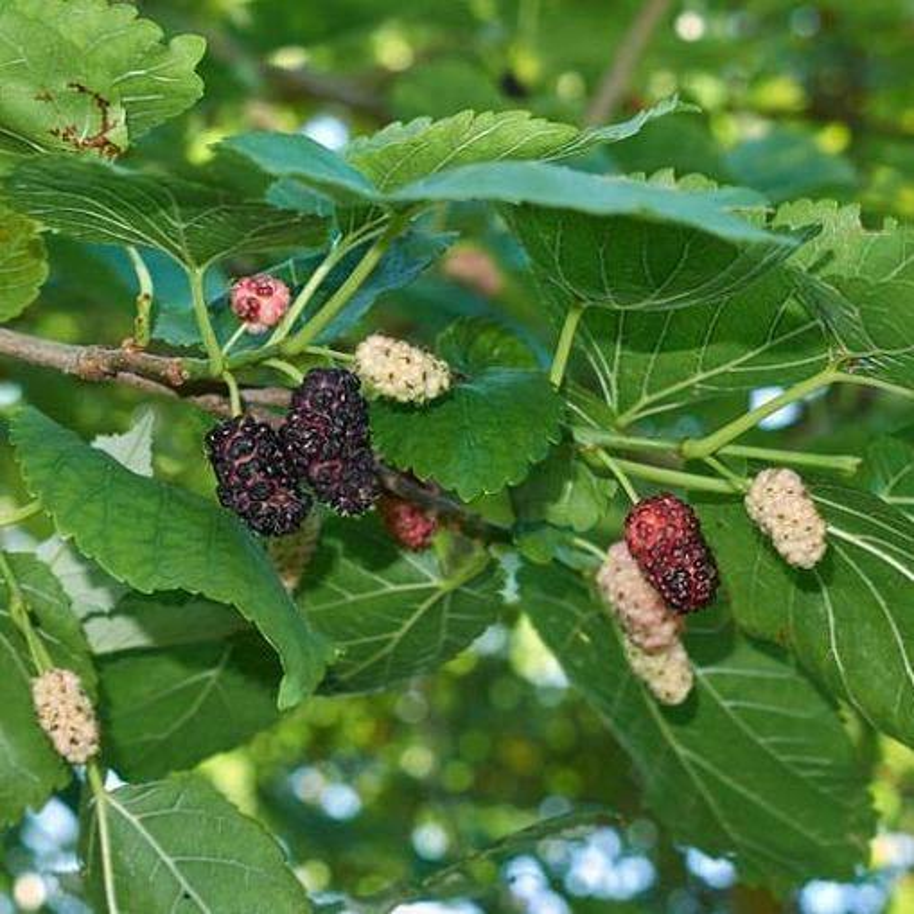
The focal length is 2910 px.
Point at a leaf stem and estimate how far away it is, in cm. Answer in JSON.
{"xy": [726, 451], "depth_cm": 51.4}
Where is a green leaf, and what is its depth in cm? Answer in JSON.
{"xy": [588, 198], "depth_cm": 40.4}
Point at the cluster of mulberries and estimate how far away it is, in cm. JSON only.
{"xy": [298, 457], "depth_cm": 47.1}
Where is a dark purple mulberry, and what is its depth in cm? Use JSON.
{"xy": [333, 440], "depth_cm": 46.8}
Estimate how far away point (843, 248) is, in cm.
48.0
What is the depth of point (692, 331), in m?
0.52
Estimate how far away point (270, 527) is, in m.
0.47
